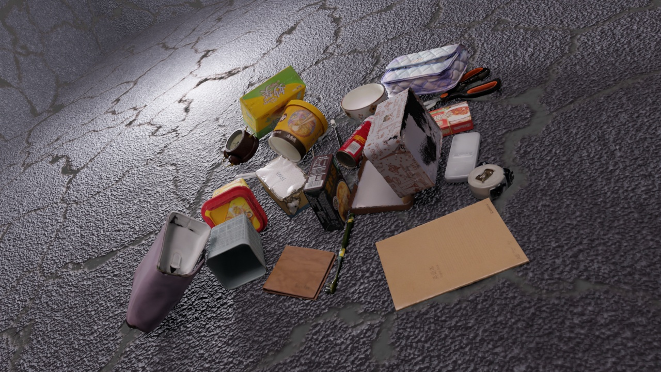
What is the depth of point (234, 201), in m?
0.970
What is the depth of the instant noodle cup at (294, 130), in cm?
116.2
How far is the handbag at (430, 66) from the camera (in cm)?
116.0
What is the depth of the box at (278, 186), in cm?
106.4
